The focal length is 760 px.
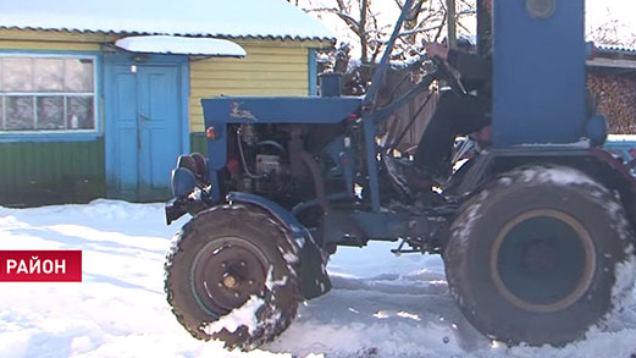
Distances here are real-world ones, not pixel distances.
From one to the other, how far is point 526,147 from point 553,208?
421 mm

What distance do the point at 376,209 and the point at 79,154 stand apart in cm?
792

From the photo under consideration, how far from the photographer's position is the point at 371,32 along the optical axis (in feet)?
73.1

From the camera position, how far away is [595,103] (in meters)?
4.94

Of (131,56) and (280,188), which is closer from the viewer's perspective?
(280,188)

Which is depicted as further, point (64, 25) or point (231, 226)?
point (64, 25)

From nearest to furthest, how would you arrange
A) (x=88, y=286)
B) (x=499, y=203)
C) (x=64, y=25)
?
1. (x=499, y=203)
2. (x=88, y=286)
3. (x=64, y=25)

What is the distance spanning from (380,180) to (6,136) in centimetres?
793

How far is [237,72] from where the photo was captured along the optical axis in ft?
42.9

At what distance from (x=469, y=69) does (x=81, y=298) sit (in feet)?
11.1

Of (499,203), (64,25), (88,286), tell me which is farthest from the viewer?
(64,25)

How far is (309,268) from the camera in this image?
4883 mm

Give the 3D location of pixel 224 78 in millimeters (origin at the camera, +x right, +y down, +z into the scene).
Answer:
(-1600, -1703, 12923)

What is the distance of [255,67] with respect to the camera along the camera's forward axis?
1323 cm

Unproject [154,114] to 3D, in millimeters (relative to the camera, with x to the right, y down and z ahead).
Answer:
(-2653, -1049, 12318)

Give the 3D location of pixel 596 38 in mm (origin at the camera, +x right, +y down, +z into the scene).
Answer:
(11748, -5930, 32181)

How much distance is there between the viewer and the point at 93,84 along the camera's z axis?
11.9 m

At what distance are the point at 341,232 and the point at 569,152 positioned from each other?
1.57 m

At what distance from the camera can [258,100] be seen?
511 cm

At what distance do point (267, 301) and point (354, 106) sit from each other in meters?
1.38

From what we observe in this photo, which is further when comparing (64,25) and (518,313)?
(64,25)

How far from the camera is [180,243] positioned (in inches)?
192

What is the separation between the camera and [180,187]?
207 inches
